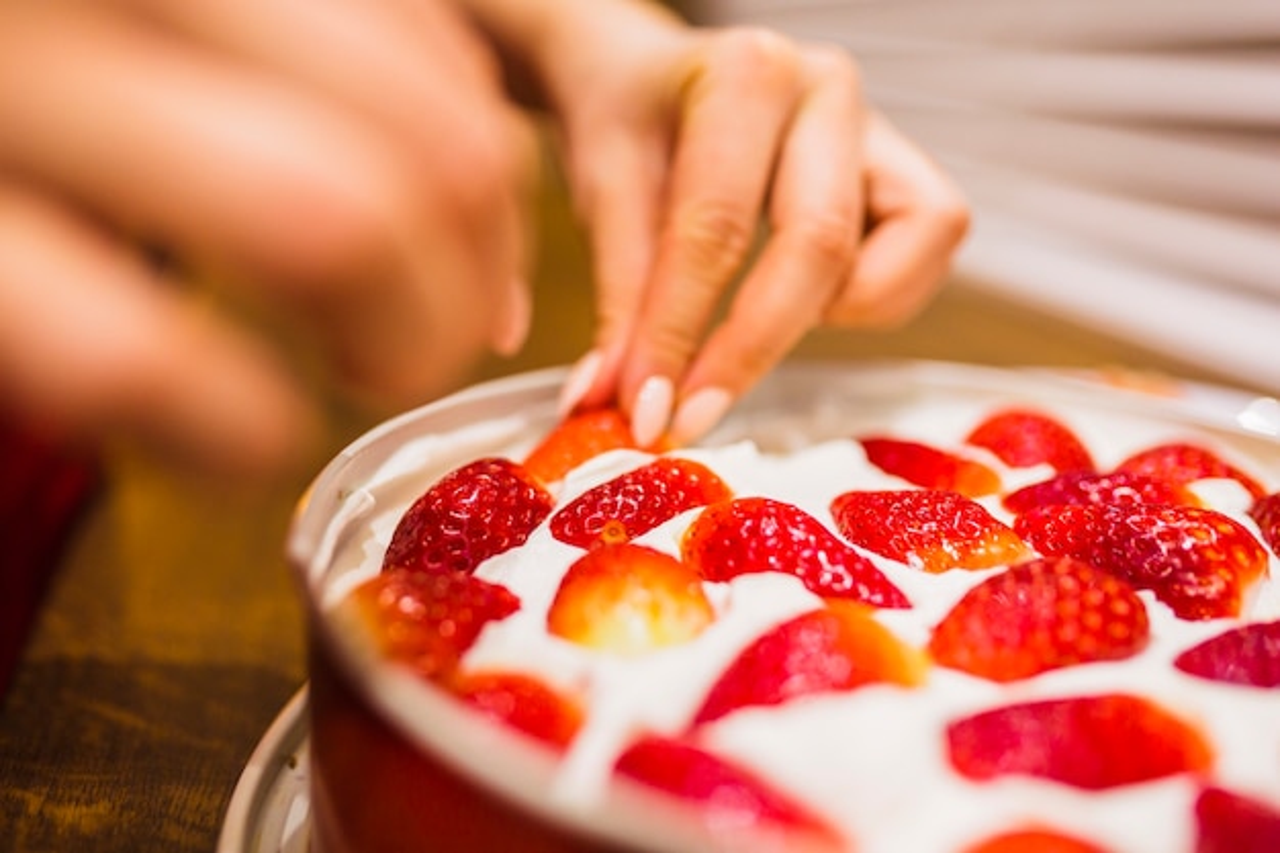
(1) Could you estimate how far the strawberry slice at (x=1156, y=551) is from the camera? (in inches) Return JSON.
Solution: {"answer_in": 10.0}
